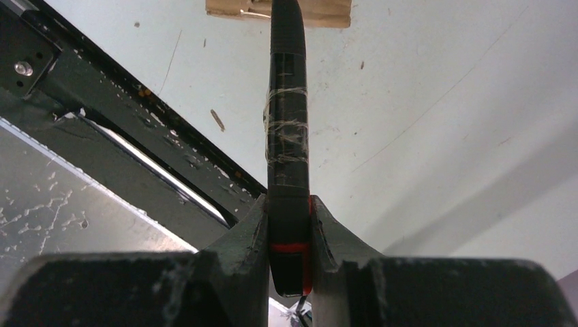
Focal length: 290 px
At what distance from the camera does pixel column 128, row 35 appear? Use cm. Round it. ~30 cm
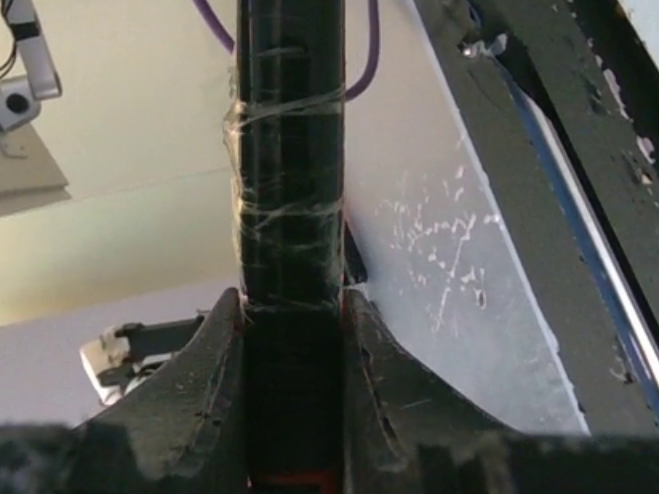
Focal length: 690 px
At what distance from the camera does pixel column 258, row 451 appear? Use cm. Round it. ~11 cm
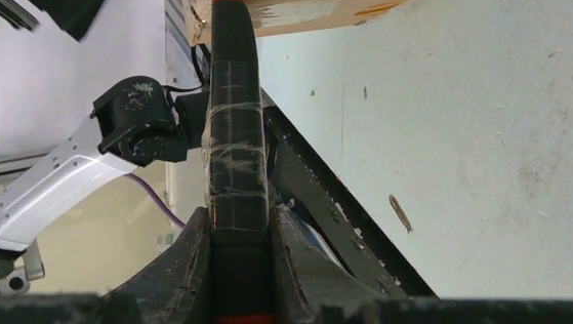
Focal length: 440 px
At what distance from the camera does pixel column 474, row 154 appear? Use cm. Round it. ~24 cm
